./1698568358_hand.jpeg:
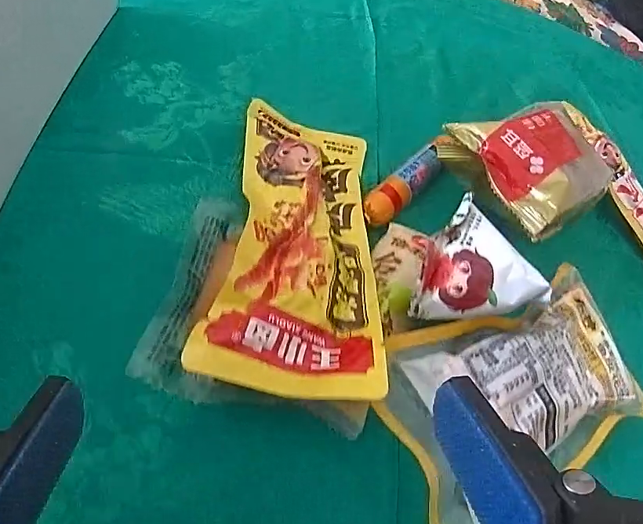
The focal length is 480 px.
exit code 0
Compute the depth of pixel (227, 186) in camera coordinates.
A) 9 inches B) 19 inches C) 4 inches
A)
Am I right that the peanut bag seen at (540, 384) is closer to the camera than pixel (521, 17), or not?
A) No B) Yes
B)
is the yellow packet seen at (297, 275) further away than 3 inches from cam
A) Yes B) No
A)
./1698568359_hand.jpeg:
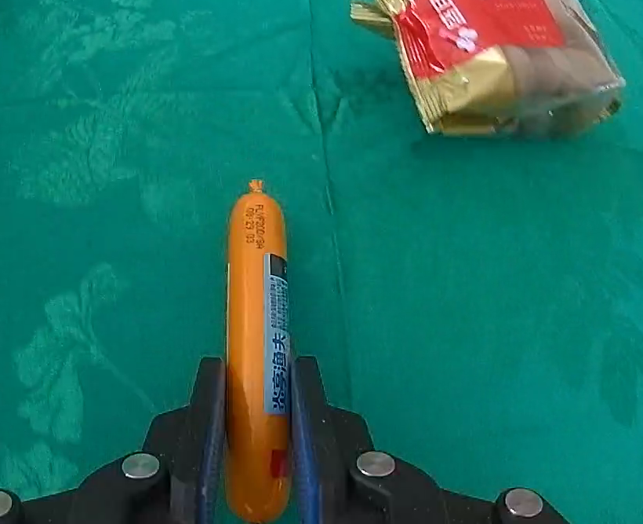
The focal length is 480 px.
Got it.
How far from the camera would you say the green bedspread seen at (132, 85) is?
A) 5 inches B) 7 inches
B)
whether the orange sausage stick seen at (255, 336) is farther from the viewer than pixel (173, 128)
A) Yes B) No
B)
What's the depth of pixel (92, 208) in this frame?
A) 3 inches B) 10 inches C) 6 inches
C)
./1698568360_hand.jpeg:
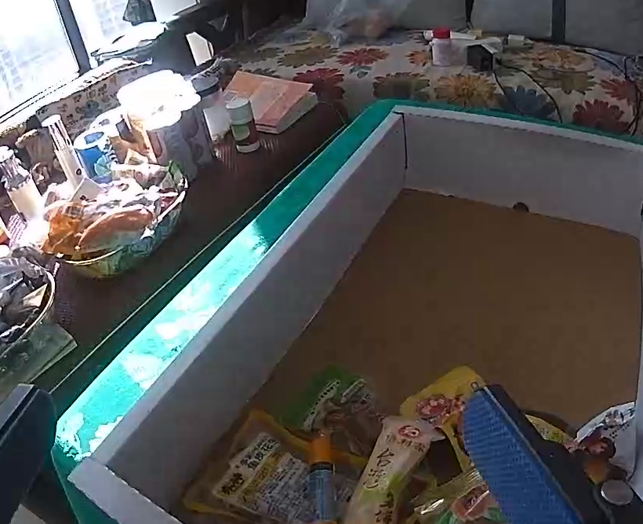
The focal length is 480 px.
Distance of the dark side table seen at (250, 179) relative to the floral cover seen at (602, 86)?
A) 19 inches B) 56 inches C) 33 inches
C)
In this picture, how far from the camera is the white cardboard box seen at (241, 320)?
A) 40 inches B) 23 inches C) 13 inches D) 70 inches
C)
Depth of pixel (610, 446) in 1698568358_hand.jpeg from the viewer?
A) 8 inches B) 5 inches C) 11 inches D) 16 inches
A)
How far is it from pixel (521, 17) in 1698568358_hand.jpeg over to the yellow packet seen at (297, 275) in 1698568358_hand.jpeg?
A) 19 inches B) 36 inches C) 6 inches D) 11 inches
A)
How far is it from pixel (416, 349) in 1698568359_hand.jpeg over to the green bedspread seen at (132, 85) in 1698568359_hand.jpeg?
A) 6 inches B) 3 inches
A)
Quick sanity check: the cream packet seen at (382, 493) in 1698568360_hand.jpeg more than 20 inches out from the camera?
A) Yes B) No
B)
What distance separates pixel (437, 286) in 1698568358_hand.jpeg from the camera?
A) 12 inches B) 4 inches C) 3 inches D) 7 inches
D)
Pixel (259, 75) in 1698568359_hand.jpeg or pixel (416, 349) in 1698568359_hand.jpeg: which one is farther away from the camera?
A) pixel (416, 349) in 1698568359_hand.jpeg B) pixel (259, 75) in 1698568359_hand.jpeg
B)
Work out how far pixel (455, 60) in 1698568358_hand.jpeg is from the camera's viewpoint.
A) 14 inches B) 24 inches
A)
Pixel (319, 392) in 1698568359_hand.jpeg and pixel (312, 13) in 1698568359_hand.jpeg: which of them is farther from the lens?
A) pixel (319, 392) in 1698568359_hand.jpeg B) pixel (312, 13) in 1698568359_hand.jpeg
B)
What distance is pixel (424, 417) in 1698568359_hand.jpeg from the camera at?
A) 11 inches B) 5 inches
B)
